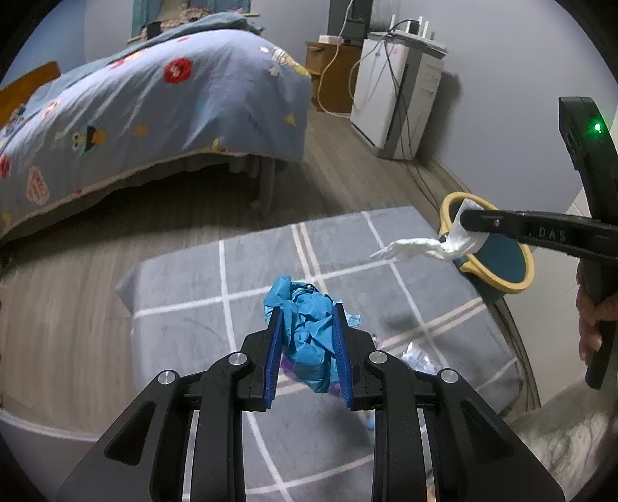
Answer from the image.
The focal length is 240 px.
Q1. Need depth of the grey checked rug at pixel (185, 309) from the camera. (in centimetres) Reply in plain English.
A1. Roughly 27.7 centimetres.

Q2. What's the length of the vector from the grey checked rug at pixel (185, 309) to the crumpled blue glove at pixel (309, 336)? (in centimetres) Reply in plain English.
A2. About 23.3 centimetres apart.

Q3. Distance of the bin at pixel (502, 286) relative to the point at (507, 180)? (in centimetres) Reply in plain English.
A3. Best guess: 61.3 centimetres.

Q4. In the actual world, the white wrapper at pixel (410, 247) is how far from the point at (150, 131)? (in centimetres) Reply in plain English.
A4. Somewhere around 65.0 centimetres.

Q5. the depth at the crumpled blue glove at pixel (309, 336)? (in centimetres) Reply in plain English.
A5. Somewhere near 11.3 centimetres.

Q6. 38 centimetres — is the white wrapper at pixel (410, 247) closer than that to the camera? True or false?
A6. True

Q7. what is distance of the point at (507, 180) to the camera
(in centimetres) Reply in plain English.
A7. About 62.0 centimetres from the camera.

